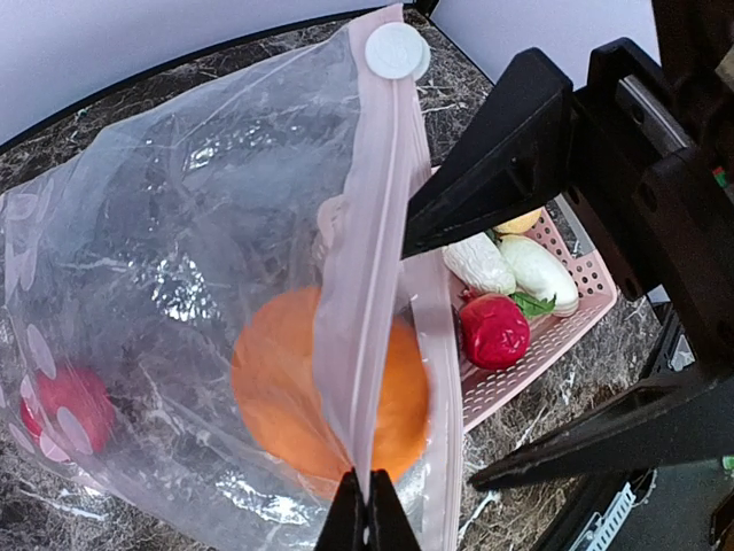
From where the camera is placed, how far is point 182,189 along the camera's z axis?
337mm

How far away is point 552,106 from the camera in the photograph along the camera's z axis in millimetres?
96

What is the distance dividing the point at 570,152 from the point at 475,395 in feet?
0.880

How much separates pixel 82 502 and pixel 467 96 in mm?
676

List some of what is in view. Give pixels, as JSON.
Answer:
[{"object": "zipper", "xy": [380, 264]}]

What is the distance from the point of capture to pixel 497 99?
102 mm

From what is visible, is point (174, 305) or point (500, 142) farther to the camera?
point (174, 305)

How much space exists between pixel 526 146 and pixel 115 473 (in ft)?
1.128

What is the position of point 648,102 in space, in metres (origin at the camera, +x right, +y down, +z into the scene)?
(0.082, -0.049, 0.082)

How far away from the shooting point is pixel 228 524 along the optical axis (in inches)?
10.10

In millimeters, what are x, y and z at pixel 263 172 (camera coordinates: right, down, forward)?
(-87, -96, 350)

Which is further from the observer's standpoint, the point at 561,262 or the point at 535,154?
the point at 561,262

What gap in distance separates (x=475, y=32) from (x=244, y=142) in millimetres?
498

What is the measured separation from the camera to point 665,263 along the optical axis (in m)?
0.094

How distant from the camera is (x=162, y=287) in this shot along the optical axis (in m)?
0.299

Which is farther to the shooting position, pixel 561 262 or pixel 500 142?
pixel 561 262

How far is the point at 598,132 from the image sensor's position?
99 millimetres

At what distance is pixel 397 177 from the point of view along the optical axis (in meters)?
0.094
